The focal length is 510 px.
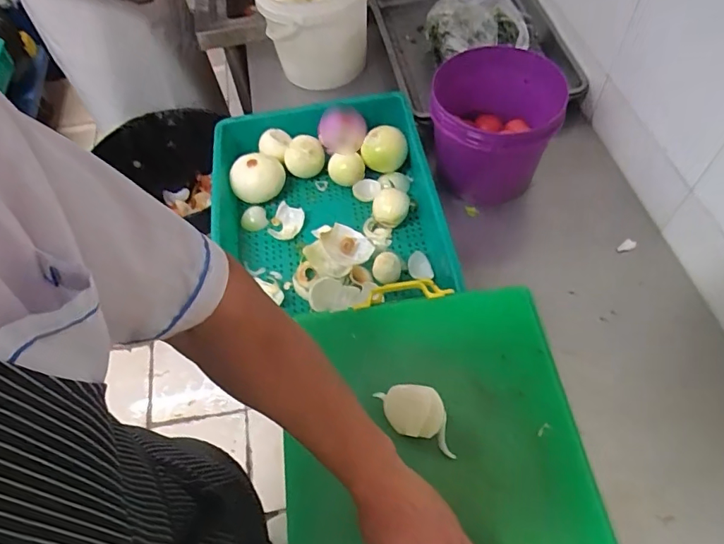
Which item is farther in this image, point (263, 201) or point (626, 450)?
point (263, 201)

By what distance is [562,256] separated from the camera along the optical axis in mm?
866

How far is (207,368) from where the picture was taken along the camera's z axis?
45.5cm

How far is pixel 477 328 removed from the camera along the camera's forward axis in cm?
68.1

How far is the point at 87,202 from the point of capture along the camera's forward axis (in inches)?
12.93

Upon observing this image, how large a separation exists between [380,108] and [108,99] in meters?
0.857

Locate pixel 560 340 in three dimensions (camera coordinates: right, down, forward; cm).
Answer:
(31.1, 10.8, 79.2)

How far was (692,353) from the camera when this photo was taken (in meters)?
0.764

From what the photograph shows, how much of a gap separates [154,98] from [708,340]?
1392mm

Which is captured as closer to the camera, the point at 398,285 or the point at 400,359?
the point at 400,359

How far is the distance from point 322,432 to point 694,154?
1595 mm

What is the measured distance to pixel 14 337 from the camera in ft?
0.835

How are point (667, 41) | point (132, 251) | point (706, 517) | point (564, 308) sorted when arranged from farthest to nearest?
point (667, 41) > point (564, 308) > point (706, 517) > point (132, 251)

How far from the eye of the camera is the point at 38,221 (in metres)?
0.283

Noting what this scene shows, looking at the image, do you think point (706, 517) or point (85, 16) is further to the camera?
point (85, 16)

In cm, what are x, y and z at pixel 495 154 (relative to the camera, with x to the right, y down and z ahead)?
(21.4, -18.8, 80.8)

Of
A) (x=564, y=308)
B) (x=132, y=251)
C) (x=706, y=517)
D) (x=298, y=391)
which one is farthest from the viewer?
(x=564, y=308)

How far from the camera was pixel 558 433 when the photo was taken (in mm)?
611

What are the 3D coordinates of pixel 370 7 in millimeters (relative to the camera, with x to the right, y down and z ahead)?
(17, -566, 1082)

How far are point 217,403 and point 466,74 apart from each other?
3.833 ft

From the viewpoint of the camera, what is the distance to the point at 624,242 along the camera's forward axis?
86.3cm

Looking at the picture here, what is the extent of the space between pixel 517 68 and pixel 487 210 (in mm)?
242

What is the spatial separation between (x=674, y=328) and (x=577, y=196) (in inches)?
10.39
